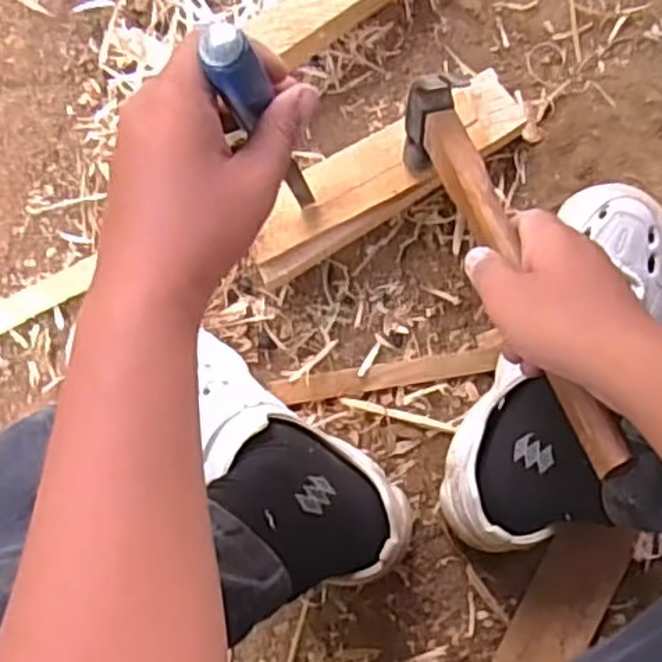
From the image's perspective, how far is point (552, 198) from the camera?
61.2 centimetres

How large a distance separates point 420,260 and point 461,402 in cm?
11.6

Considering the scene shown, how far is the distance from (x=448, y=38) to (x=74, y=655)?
0.54 metres

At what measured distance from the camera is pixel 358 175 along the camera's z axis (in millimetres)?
570

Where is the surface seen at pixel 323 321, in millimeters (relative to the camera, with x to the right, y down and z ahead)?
(-6, -7, 615)

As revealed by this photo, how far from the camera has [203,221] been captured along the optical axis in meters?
0.35

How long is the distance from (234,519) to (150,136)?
22.5 cm

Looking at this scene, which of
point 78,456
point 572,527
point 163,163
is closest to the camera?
point 78,456

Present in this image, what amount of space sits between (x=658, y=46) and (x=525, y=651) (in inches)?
19.15

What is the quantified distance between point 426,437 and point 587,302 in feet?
0.88

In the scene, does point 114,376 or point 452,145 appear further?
point 452,145

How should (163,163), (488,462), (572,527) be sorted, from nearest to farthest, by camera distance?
(163,163)
(488,462)
(572,527)

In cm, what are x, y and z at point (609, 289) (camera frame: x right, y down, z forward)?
(13.5, -2.0, 37.4)

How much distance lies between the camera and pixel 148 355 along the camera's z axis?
1.072 feet

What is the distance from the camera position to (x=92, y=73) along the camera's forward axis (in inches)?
24.82

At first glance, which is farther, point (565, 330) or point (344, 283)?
point (344, 283)

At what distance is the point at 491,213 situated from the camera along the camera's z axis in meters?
0.46

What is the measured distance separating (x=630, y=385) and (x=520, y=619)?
331mm

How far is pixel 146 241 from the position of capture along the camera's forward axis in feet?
1.12

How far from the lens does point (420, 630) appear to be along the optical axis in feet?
2.01

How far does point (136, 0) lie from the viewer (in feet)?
2.06

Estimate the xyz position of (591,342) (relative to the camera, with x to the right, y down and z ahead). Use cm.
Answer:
(12.1, 0.6, 36.0)

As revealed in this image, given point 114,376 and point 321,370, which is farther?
point 321,370
